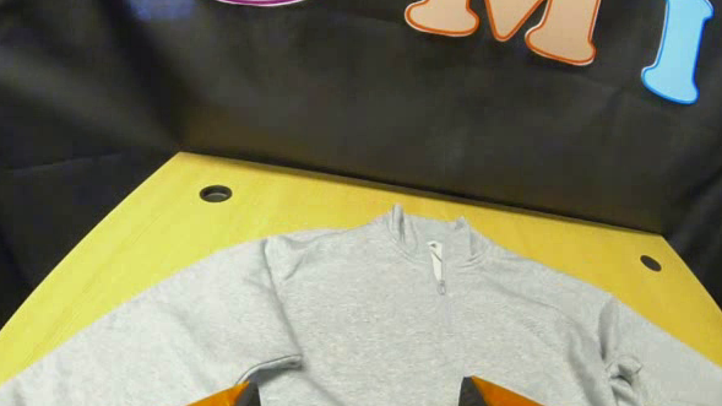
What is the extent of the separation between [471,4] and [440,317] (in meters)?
0.490

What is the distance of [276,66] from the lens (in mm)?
578

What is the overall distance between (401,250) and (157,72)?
1.750 feet

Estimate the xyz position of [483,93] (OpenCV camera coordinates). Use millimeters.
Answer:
(193, -198, 580)

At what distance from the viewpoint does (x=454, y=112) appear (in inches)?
23.78

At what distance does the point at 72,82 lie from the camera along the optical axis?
53.3 cm

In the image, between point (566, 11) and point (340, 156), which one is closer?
point (566, 11)

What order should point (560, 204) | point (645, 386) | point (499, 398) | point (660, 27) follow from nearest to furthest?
point (499, 398) → point (645, 386) → point (660, 27) → point (560, 204)

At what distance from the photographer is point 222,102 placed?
0.624 meters

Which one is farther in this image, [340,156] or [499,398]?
[340,156]

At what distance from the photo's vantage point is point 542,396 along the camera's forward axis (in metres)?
0.333

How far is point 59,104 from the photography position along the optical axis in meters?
0.535

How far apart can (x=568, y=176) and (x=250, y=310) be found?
58.8 centimetres

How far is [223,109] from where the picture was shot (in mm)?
634

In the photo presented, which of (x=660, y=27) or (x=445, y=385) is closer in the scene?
(x=445, y=385)

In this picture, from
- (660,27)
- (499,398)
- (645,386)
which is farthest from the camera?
(660,27)

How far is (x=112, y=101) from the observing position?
0.595 m

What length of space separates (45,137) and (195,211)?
0.365m

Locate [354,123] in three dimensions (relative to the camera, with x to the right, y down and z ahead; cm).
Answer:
(-1.0, -14.9, 63.3)

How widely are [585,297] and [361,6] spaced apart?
573mm

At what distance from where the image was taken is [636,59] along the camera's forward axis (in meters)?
0.503

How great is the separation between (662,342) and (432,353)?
34.7 centimetres

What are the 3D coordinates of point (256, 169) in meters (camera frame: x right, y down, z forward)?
(-0.192, -0.070, 0.703)
